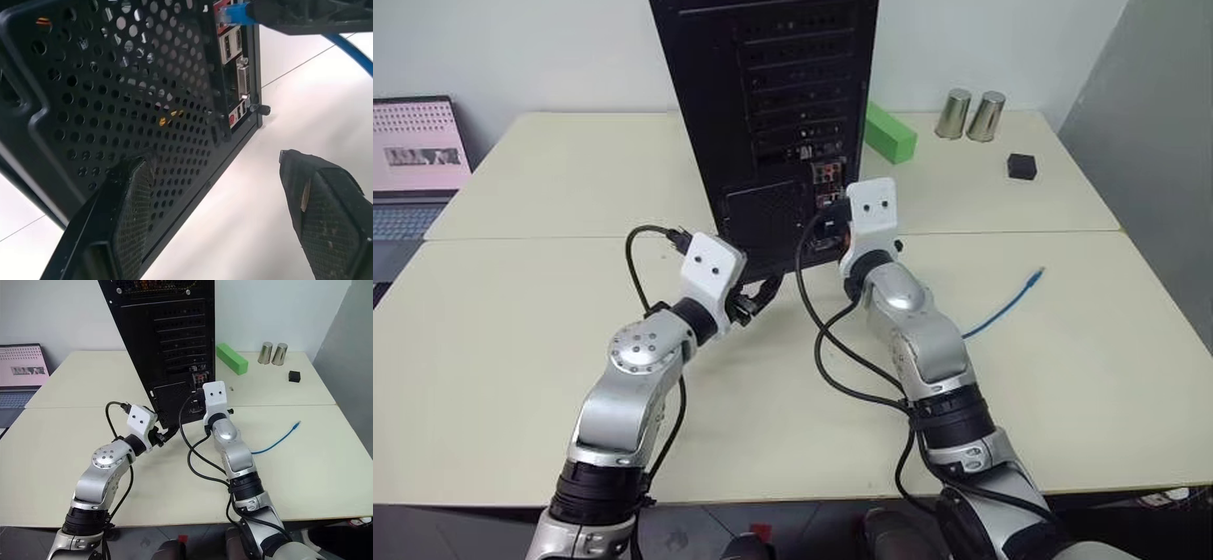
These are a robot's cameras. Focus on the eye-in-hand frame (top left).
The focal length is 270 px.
**Question:** Find the distance between the plug located at (240, 15) and the camera.
**Answer:** around 15 cm

**Question:** How far back from the surface at (291, 213) is the surface at (249, 3) along the optical axis?
**Answer:** around 5 cm

**Question:** camera-to-surface at (275, 268) minus camera-to-surface at (63, 202)?
**Answer:** around 5 cm

**Question:** Between the surface at (57, 181) and the surface at (191, 256), how much farther out is the latter?
**Answer:** around 7 cm

**Question:** Are the camera and the surface at (314, 30) more than 9 cm apart?
**Answer:** yes

